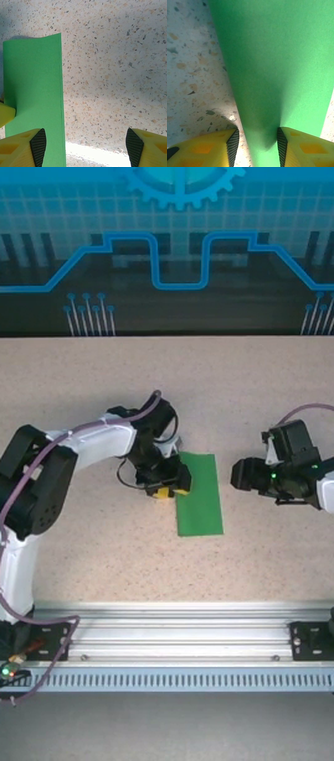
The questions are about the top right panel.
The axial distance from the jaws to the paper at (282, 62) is 0.6 cm.
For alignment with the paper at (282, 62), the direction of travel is right.
